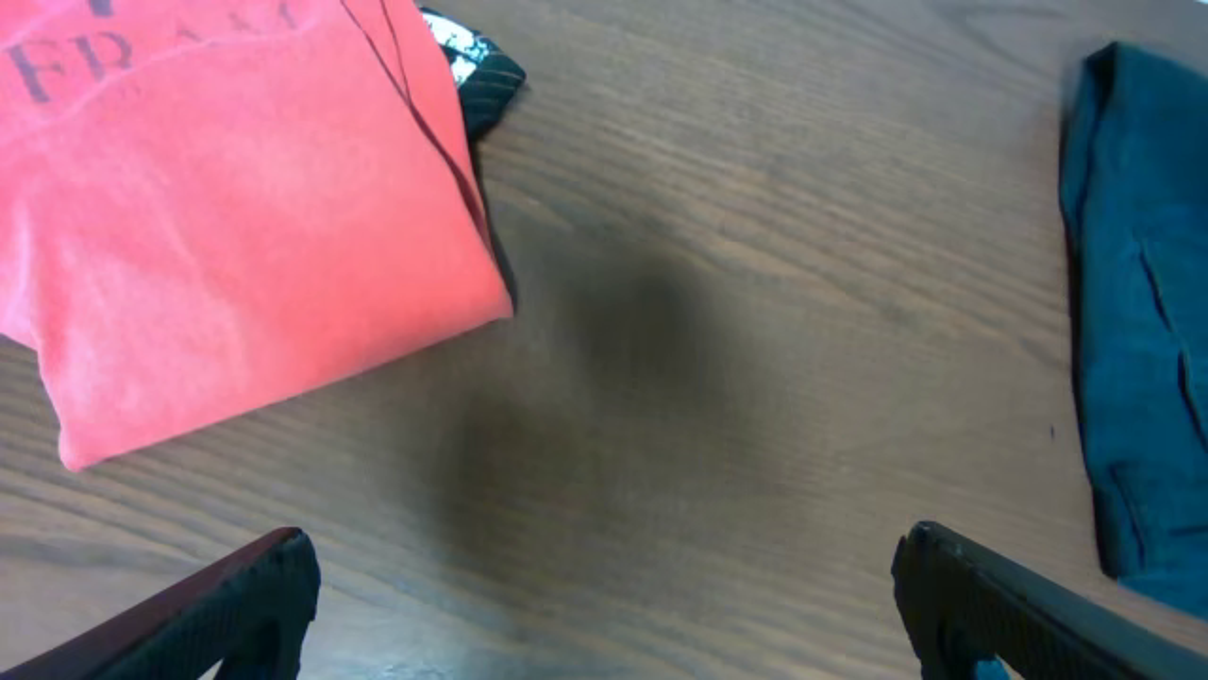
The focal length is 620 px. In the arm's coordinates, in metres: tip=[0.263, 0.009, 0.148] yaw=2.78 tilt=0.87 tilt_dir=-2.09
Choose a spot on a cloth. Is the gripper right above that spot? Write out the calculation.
Cloth: pixel (1135, 163)
Spot straight below the gripper: (532, 584)
Gap right in the picture ~ 0.345 m
Gap up in the picture ~ 0.235 m
Picture right, in the arm's axes = (cos(yaw), sin(yaw)) = (cos(2.78), sin(2.78)) = (-0.935, 0.354)
Picture up, in the arm's axes = (-sin(yaw), cos(yaw)) = (-0.354, -0.935)
Move = gap right * picture right + gap up * picture up = 0.345 * (-0.935, 0.354) + 0.235 * (-0.354, -0.935) = (-0.406, -0.098) m
Goal = tip + move = (0.263, 0.009) + (-0.406, -0.098) = (-0.143, -0.089) m
Distance to move = sqrt((-0.406)**2 + (-0.098)**2) = 0.418 m
Lined up (within 0.02 m)? 0.418 >= 0.02, so no
